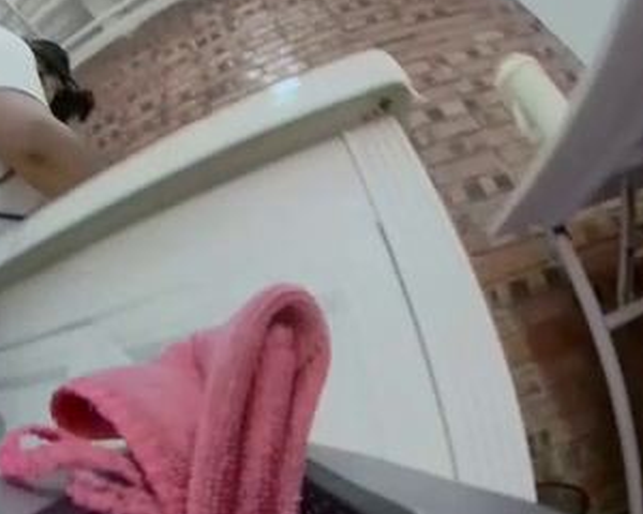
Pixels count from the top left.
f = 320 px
- Find the cloth and give the pixel.
- column 219, row 500
